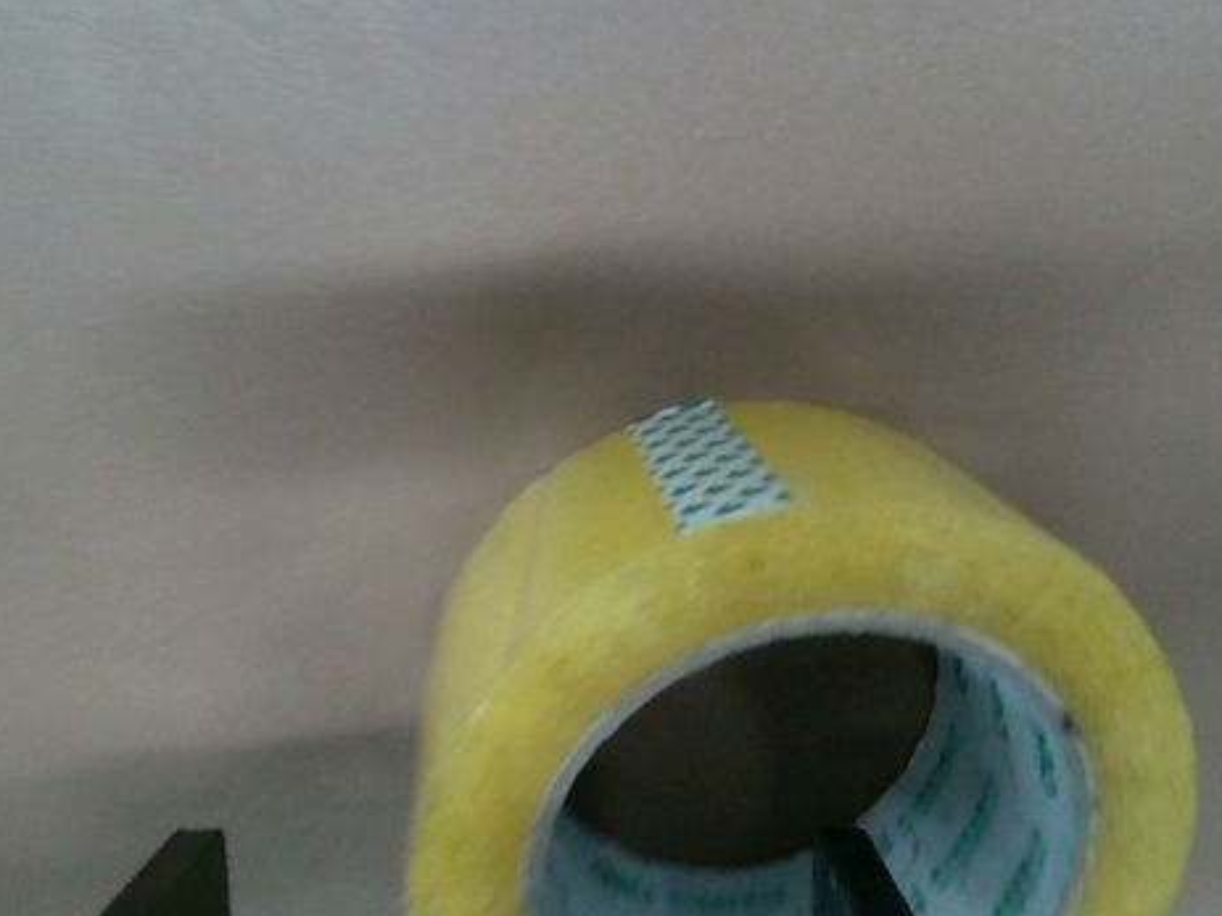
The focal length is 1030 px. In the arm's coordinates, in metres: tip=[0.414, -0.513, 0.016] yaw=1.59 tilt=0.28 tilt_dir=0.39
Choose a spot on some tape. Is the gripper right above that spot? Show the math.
Tape: at (750, 629)
Spot straight below the gripper: (522, 855)
Offset right in the picture ~ 0.028 m
Offset up in the picture ~ 0.054 m
Picture right, in the arm's axes = (cos(yaw), sin(yaw)) = (cos(1.59), sin(1.59)) = (-0.019, 1.000)
Picture up, in the arm's axes = (-sin(yaw), cos(yaw)) = (-1.000, -0.019)
Move = offset right * picture right + offset up * picture up = 0.028 * (-0.019, 1.000) + 0.054 * (-1.000, -0.019) = (-0.055, 0.027) m
New position = tip + move = (0.414, -0.513) + (-0.055, 0.027) = (0.359, -0.486) m
Distance to move = sqrt((-0.055)**2 + 0.027**2) = 0.061 m
Lined up (within 0.02 m)? 0.061 >= 0.02, so no
